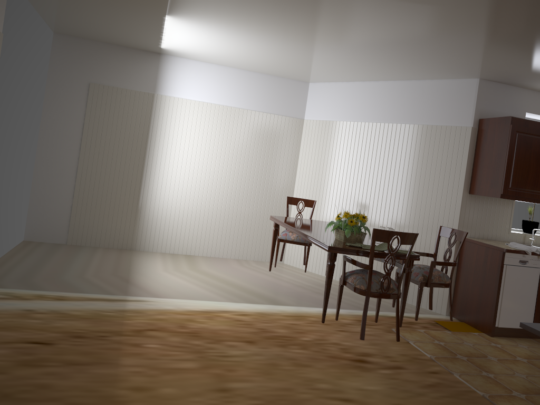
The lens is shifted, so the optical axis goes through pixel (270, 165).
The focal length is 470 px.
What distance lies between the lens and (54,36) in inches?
214

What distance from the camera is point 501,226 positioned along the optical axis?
490 centimetres

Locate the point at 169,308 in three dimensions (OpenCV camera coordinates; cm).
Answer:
(-82, 116, 377)

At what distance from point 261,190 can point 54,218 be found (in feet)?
8.32

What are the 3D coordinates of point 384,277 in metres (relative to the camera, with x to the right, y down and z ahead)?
(0.77, 0.76, 3.13)

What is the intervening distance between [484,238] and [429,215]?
1.94 ft

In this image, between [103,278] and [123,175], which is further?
[123,175]

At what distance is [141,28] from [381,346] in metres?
3.68

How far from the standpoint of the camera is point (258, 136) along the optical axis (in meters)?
6.11

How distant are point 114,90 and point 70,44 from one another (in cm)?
71

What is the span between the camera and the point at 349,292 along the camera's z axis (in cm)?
514

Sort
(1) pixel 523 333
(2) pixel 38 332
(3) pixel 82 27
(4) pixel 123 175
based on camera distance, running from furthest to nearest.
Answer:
(4) pixel 123 175 > (3) pixel 82 27 > (1) pixel 523 333 > (2) pixel 38 332

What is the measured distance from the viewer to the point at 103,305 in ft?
11.9

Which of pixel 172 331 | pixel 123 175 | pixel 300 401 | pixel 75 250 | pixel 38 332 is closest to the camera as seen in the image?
pixel 300 401

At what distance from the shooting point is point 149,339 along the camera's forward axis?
3098 millimetres

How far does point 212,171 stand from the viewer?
235 inches

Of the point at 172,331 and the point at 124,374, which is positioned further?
the point at 172,331

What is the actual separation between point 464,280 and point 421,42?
240cm

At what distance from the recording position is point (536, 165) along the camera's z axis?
14.6 ft

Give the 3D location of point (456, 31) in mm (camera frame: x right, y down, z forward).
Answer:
(1399, -1001, 3488)

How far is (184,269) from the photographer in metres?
5.13

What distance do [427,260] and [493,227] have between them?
0.76 meters

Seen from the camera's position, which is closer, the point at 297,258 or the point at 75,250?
the point at 75,250
